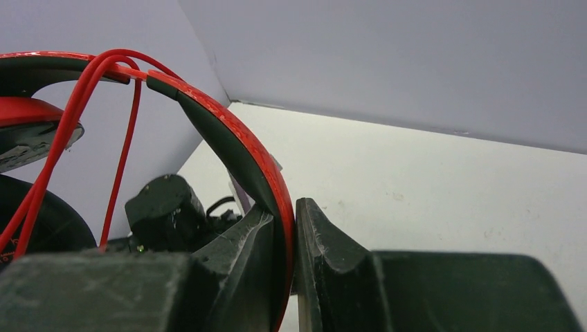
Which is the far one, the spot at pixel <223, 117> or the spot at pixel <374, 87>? The spot at pixel <374, 87>.
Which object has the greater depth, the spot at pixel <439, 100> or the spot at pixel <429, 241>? The spot at pixel <439, 100>.
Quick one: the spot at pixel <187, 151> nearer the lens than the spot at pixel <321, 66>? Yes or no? No.
